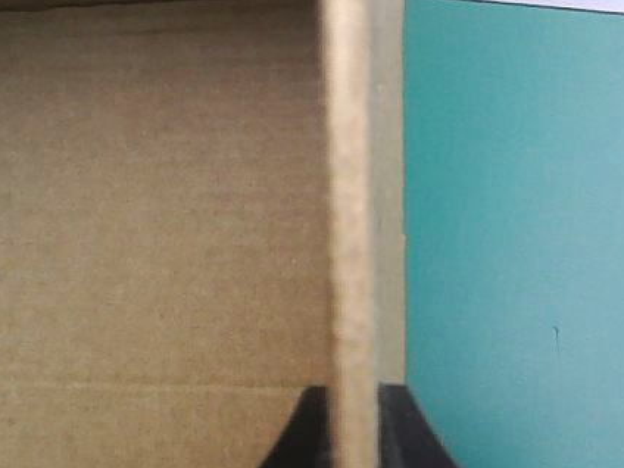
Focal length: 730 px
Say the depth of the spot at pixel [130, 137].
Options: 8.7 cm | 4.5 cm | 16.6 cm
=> 16.6 cm
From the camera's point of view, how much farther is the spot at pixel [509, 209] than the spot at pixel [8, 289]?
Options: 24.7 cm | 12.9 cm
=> 24.7 cm
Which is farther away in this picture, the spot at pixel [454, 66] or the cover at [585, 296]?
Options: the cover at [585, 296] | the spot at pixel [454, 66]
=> the spot at pixel [454, 66]
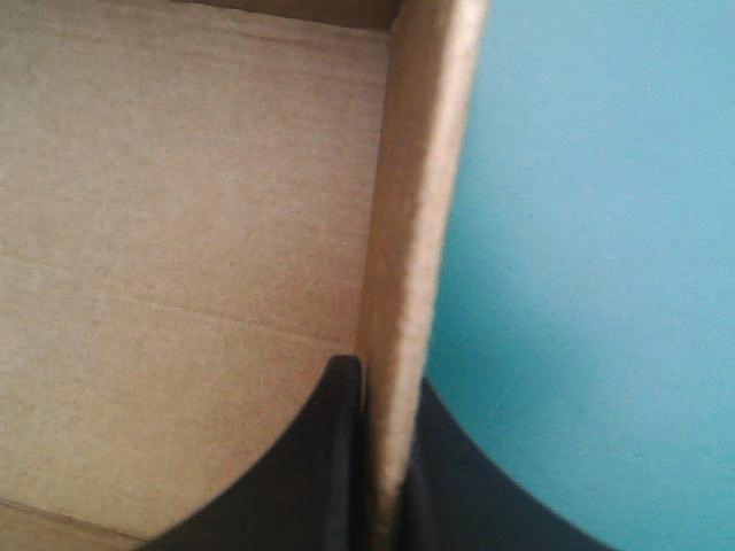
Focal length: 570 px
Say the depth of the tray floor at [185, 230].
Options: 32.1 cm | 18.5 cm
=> 18.5 cm
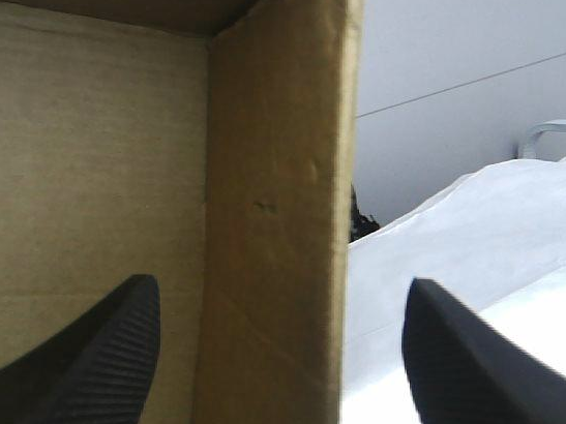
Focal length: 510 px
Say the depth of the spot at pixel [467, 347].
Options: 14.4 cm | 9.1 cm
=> 9.1 cm
